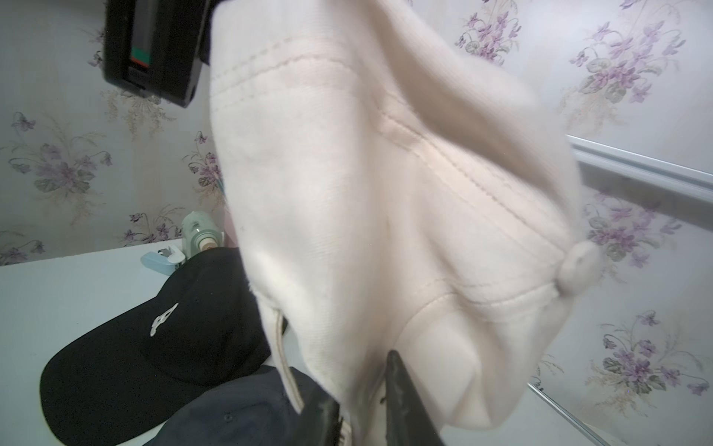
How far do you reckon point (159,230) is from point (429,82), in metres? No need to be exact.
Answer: About 0.68 metres apart.
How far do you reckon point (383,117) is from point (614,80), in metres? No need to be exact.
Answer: About 0.51 metres apart.
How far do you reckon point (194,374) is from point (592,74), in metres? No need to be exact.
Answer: About 0.70 metres apart.
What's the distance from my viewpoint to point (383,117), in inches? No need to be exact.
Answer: Roughly 4 inches from the viewpoint.
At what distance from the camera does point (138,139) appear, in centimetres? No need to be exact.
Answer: It's about 48 centimetres away.
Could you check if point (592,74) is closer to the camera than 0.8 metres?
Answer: Yes.
